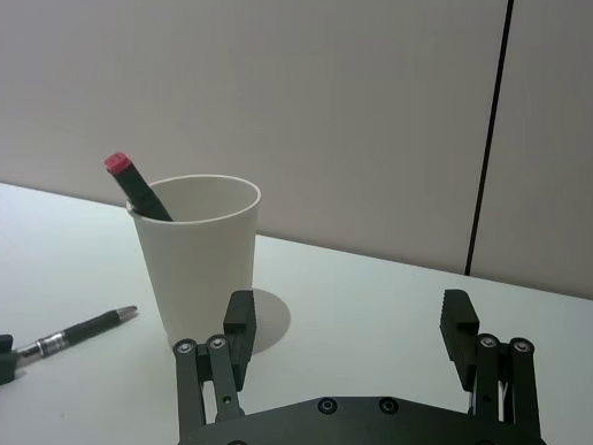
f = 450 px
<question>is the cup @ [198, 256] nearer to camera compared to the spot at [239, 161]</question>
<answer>Yes</answer>
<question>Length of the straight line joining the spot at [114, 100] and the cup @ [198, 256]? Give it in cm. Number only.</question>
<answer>32</answer>
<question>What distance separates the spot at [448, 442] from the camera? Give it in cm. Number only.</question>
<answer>10</answer>
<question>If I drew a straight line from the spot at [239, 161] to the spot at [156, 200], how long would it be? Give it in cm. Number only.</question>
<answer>21</answer>
